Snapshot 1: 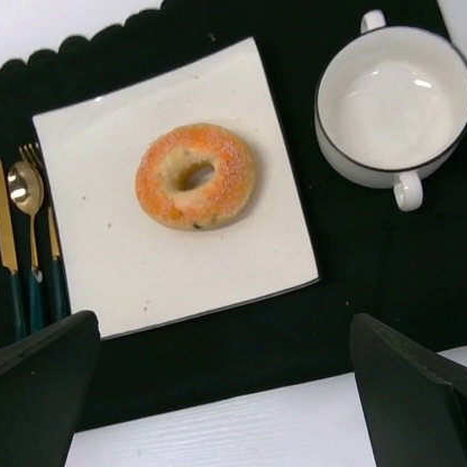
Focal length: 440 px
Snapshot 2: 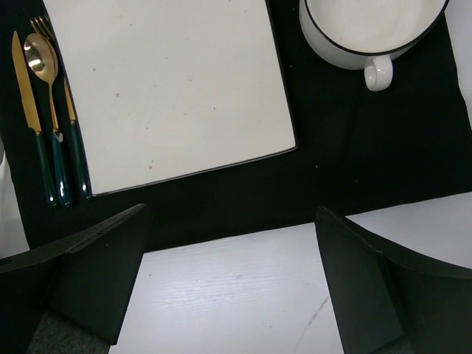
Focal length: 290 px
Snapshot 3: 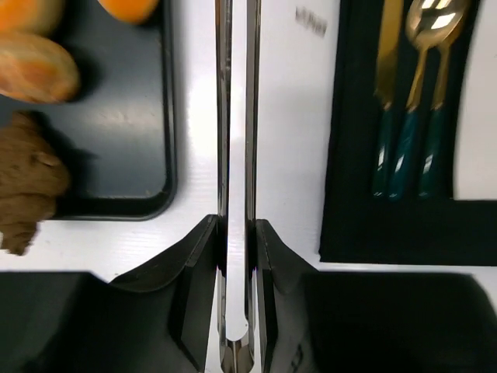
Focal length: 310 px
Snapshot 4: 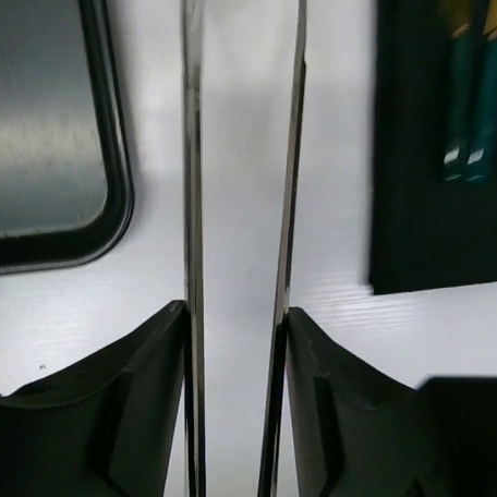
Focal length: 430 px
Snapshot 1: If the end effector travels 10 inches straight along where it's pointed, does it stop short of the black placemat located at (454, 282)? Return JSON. {"estimate": false}
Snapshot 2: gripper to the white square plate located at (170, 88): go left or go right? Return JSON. {"estimate": "left"}
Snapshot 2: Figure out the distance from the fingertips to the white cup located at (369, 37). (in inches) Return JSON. {"estimate_in": 8.2}
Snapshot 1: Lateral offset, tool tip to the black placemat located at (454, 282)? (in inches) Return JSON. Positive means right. {"right_in": 6.4}
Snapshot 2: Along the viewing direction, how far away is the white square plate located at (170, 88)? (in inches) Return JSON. {"estimate_in": 11.2}
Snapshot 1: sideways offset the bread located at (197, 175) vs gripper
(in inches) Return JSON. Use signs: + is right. {"right_in": -1.2}
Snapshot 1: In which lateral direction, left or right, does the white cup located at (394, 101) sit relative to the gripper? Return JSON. {"estimate": "right"}
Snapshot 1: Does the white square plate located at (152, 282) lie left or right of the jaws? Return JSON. {"estimate": "left"}
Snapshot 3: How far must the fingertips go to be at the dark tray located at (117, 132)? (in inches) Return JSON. {"estimate_in": 7.3}
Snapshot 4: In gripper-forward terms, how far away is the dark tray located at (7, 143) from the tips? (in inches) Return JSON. {"estimate_in": 4.1}
